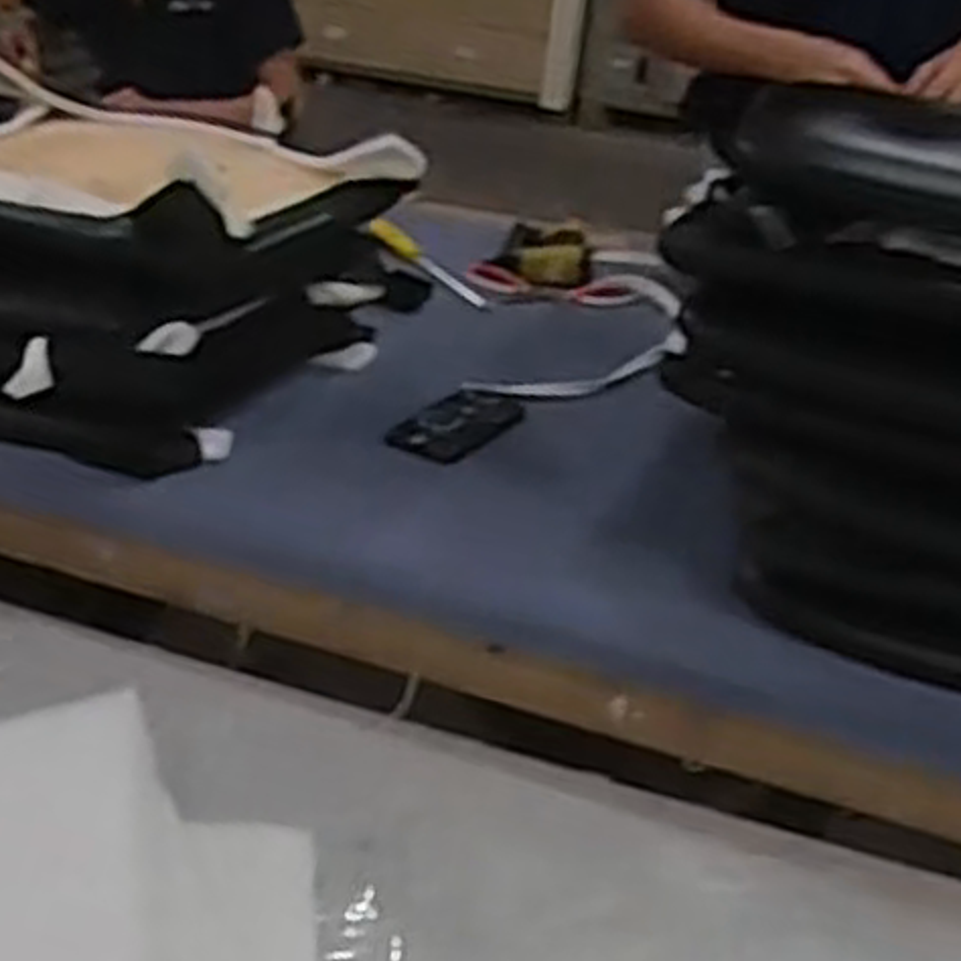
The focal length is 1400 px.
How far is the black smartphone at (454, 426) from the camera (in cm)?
143.8
